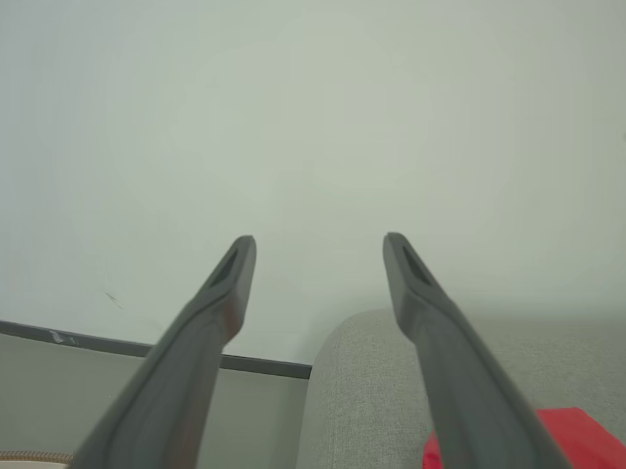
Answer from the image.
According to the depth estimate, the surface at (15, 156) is 0.532m from the camera.
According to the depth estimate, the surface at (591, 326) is 0.399m from the camera.
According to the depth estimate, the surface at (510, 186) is 0.447m from the camera.
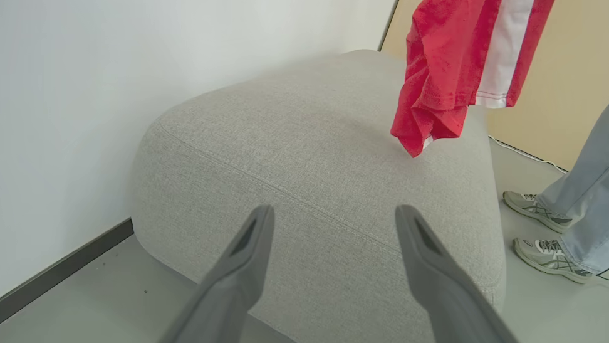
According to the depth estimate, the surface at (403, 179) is 0.408m from the camera.
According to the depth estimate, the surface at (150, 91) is 0.547m from the camera.
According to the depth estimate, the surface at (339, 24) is 1.063m from the camera.
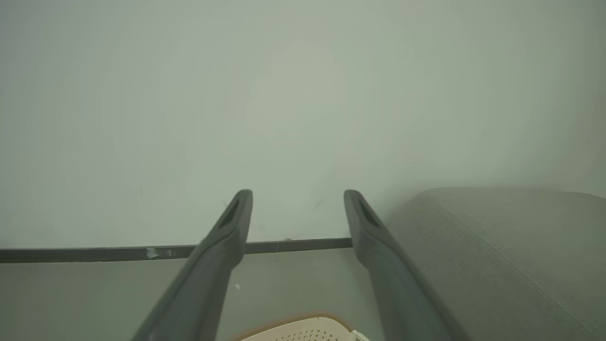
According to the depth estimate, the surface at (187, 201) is 0.574m from the camera.
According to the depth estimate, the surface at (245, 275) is 0.622m from the camera.
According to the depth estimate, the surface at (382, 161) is 0.673m from the camera.
